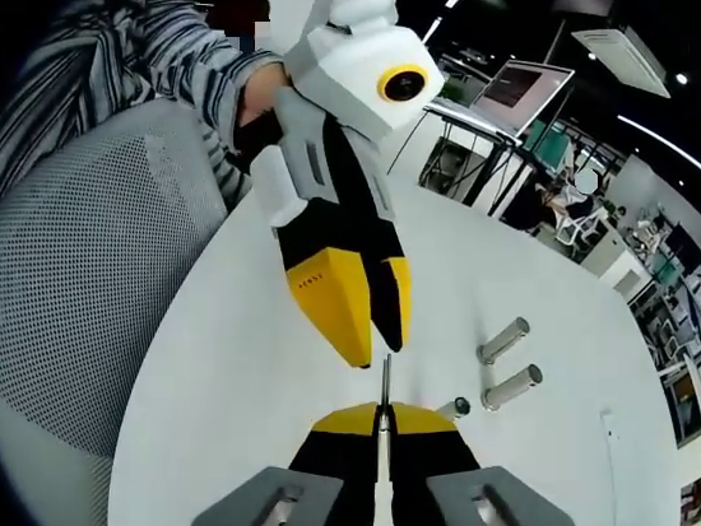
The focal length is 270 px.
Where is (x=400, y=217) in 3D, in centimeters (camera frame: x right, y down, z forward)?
(7.6, -7.1, 40.5)

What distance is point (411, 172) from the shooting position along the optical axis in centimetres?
199.0

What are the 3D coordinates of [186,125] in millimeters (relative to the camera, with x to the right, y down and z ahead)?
(-182, -155, 229)

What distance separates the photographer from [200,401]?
0.506 ft

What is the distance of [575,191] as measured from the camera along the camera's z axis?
5.760 feet

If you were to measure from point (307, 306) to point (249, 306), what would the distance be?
0.133 meters

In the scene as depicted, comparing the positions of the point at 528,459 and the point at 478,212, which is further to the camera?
the point at 478,212

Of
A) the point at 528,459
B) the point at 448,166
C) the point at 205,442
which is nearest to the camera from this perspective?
the point at 205,442

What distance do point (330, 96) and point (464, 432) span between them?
0.266 meters

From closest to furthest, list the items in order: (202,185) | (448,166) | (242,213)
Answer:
(202,185)
(242,213)
(448,166)

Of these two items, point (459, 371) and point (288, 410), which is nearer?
point (288, 410)

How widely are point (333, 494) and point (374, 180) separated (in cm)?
15.1

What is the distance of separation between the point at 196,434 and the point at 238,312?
11.1 cm

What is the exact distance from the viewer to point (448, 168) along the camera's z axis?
2.475 metres

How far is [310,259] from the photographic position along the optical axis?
4.39 inches

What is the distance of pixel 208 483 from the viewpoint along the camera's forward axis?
11.4 cm

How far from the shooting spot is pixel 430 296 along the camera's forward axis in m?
0.298

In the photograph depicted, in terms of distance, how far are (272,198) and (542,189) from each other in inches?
101.96

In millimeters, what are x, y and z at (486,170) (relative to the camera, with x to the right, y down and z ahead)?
(406, -293, 716)

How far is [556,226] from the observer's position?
6.096 feet

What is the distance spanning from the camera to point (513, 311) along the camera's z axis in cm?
32.5

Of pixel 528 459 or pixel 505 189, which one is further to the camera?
pixel 505 189

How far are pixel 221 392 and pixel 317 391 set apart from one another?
0.075m
